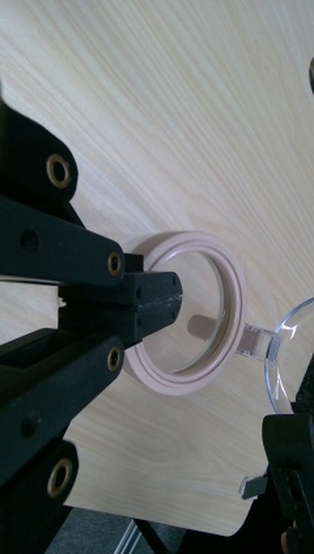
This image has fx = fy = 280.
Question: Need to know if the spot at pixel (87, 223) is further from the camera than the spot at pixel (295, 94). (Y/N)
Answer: N

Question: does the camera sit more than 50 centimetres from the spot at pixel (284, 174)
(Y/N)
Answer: N

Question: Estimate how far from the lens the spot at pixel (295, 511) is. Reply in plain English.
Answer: I'd say 11.9 centimetres.

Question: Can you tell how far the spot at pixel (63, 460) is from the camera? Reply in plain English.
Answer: It's roughly 5.9 centimetres from the lens.

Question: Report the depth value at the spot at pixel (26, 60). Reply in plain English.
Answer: Approximately 16.8 centimetres.

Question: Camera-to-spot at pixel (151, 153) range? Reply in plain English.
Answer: The camera is 22.3 centimetres from the spot at pixel (151, 153).

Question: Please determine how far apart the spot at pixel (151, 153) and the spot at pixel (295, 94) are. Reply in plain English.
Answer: Approximately 22.6 centimetres.

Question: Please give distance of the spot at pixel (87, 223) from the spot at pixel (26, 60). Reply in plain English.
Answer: Looks like 10.0 centimetres.

